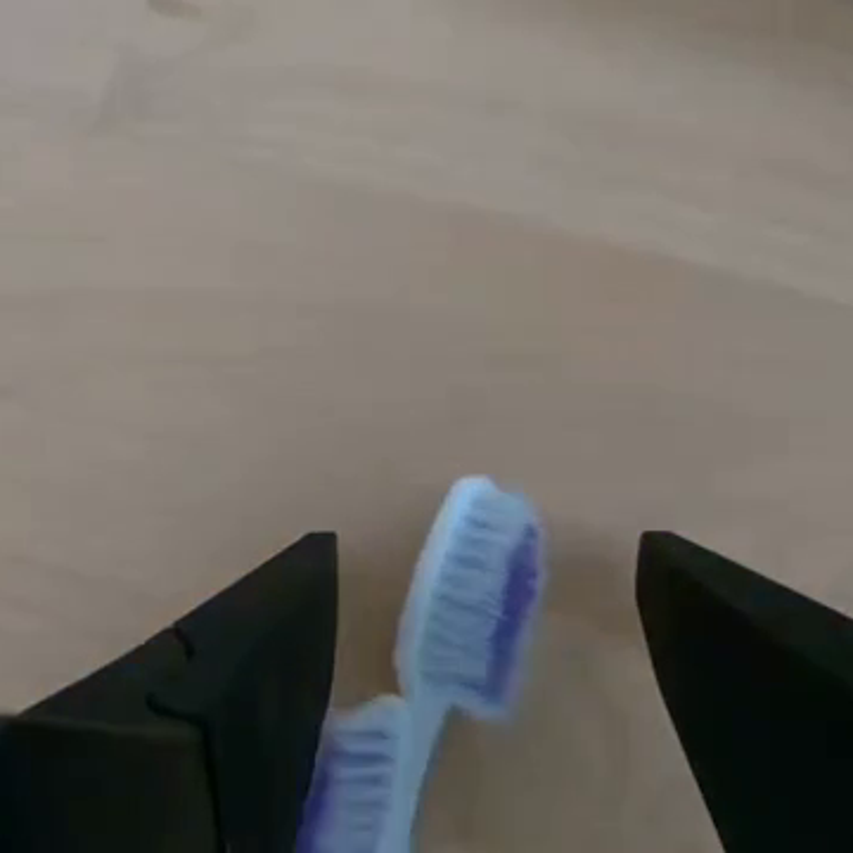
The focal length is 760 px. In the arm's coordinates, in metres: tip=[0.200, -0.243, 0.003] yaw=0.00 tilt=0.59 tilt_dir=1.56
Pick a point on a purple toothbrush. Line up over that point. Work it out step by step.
Purple toothbrush: pixel (470, 588)
Spot straight below the gripper: (489, 558)
Gap right in the picture: about -0.003 m
Gap up in the picture: about -0.005 m
Picture right, in the arm's axes = (cos(yaw), sin(yaw)) = (cos(0.00), sin(0.00)) = (1.000, 0.000)
Picture up, in the arm's axes = (-sin(yaw), cos(yaw)) = (0.000, 1.000)
Move = gap right * picture right + gap up * picture up = -0.003 * (1.000, 0.000) + (-0.005) * (0.000, 1.000) = (-0.003, -0.005) m
New position = tip + move = (0.200, -0.243) + (-0.003, -0.005) = (0.197, -0.248) m
Length of the move = sqrt((-0.003)^2 + (-0.005)^2) = 0.006 m
Lined up to begin with (within 0.02 m)? 0.006 < 0.02, so yes
